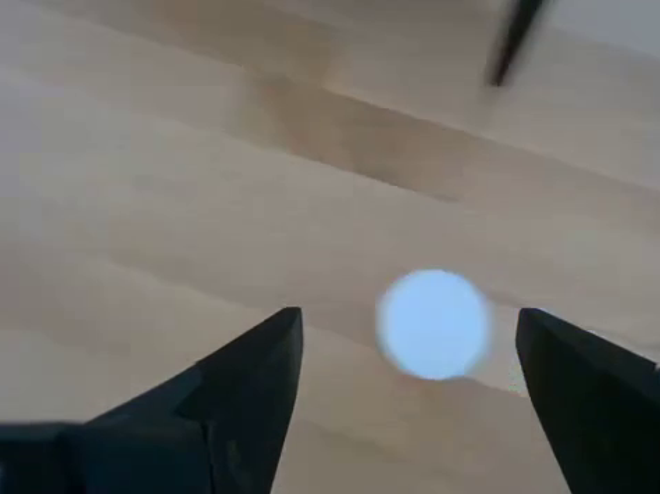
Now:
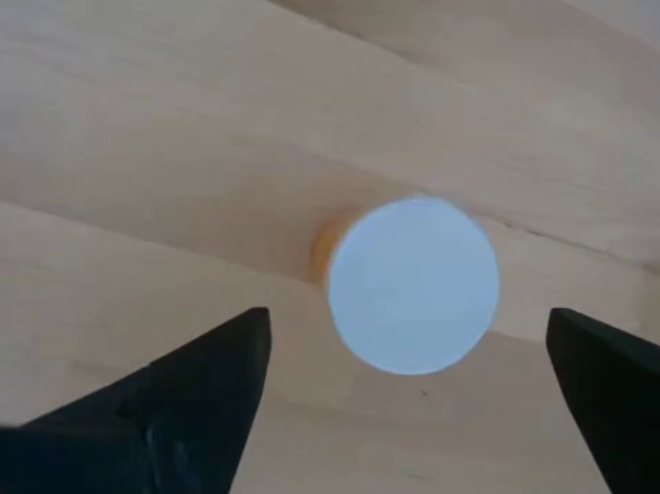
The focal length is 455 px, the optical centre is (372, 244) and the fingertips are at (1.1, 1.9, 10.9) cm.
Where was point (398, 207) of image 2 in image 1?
[418, 278]
